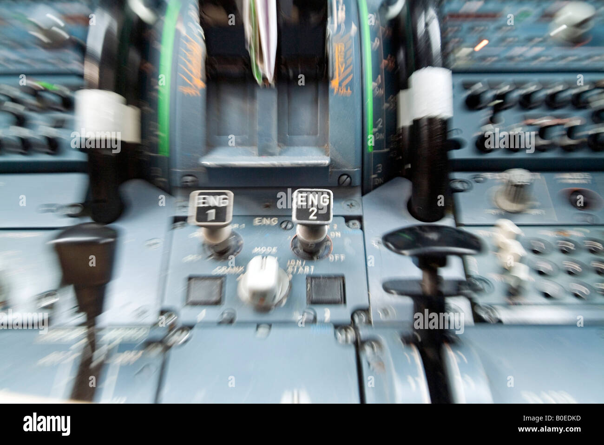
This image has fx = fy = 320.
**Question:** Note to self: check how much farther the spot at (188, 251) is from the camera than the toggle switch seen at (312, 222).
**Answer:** I'd say 1.2 inches.

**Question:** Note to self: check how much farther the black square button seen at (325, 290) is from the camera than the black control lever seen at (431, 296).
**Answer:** I'd say 0.9 inches.

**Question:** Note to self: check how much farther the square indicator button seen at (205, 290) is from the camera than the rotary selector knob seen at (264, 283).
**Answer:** I'd say 1.0 inches.

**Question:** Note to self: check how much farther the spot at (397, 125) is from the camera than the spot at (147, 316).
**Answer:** I'd say 1.7 inches.

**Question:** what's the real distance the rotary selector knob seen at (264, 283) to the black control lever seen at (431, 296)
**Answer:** ~3.0 inches

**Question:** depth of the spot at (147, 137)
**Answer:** It's 7.8 inches away.

